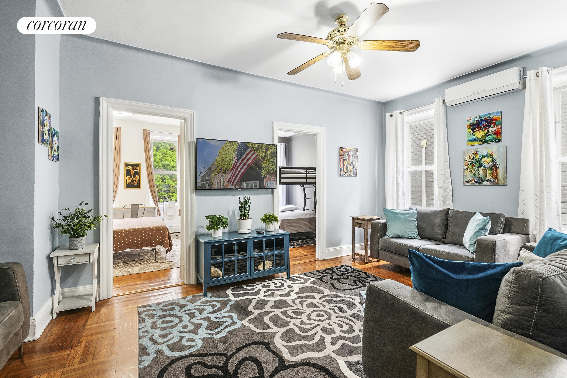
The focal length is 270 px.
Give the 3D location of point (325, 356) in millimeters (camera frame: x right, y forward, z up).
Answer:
(292, 1930, -1179)

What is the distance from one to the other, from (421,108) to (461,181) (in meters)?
1.34

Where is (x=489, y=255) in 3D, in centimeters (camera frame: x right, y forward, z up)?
(206, 276, -67)

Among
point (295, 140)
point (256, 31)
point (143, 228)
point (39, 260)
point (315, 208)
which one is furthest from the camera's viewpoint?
point (295, 140)

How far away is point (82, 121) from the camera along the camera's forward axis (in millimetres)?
2852

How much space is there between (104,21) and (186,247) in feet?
8.11

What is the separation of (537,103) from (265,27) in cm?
312

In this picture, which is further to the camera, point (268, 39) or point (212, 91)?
point (212, 91)

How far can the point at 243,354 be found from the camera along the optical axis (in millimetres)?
1947

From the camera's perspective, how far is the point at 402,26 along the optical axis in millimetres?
2641

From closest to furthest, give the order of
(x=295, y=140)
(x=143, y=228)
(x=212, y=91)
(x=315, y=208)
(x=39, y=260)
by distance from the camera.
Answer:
(x=39, y=260) < (x=212, y=91) < (x=143, y=228) < (x=315, y=208) < (x=295, y=140)

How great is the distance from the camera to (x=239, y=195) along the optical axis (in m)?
3.75

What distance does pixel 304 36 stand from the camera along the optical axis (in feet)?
7.54

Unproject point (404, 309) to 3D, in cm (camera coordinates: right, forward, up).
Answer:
(58, 130, -57)

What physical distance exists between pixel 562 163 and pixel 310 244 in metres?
3.93

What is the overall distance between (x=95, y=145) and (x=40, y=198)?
0.82 m

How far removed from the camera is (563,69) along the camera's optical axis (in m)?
2.99

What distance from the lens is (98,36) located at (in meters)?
2.85

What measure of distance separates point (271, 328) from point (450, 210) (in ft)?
9.65

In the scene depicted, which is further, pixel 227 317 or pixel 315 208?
pixel 315 208

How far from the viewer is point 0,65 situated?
206 centimetres

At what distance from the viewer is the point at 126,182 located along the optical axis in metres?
6.49

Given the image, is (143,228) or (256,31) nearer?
(256,31)
